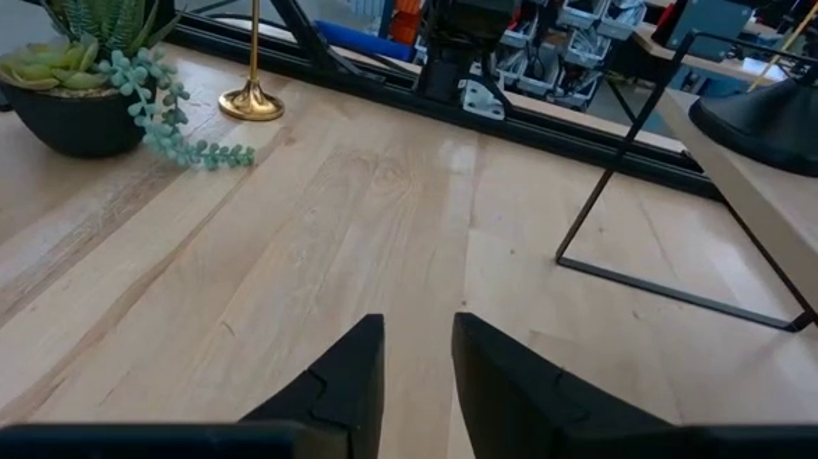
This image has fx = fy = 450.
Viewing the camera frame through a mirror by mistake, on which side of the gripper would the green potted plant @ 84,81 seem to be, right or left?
right
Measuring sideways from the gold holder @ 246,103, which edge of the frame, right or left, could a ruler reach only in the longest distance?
right
